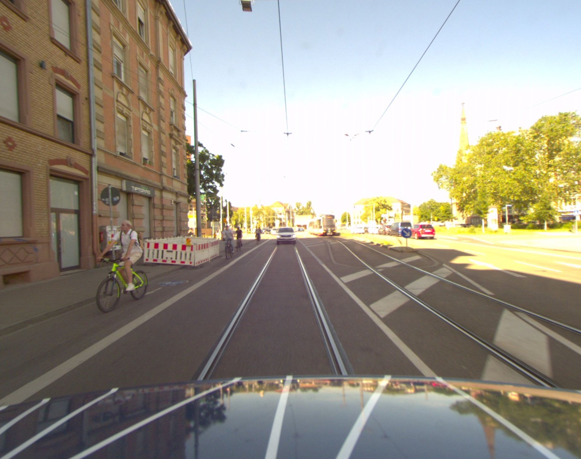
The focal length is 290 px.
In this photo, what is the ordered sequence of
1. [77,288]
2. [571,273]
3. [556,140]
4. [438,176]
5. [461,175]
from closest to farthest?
[77,288] < [571,273] < [556,140] < [461,175] < [438,176]

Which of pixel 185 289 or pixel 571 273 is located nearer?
pixel 185 289

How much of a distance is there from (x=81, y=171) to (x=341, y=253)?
12.8 m

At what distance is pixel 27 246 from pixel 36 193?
1638mm

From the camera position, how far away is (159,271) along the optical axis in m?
11.7

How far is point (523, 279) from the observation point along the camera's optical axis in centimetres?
836

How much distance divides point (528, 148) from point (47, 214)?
2323 inches

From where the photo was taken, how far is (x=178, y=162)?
2029 centimetres

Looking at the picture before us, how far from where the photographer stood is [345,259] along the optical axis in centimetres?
1388

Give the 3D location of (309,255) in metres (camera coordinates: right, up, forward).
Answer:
(1.11, -1.47, 16.64)

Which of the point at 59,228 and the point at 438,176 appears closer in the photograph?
the point at 59,228

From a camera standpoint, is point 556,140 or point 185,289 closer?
point 185,289

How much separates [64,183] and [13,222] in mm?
2449

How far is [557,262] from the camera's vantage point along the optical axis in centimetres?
1192

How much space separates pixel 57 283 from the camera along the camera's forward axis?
355 inches

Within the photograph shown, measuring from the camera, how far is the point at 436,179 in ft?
233

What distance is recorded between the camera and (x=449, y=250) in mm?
17509

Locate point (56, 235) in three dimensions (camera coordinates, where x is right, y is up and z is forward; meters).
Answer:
(-8.00, -0.21, 9.91)

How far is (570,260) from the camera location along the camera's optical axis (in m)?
12.4

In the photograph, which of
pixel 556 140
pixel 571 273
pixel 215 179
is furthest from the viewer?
pixel 556 140

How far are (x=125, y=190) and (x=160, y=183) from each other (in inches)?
163

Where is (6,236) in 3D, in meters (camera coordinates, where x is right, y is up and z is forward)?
(-7.90, -0.21, 8.07)

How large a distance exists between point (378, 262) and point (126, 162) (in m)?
12.4
